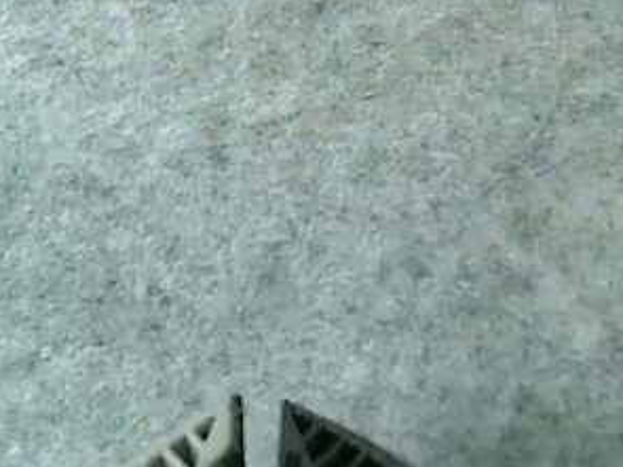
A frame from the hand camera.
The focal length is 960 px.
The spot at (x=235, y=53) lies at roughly 19 cm from the camera.
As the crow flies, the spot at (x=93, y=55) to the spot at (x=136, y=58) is 1 cm.
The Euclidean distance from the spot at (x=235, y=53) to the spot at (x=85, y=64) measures 3 cm.
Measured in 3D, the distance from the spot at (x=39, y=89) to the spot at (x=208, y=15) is 4 cm.
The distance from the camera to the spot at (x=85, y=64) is 19 cm.
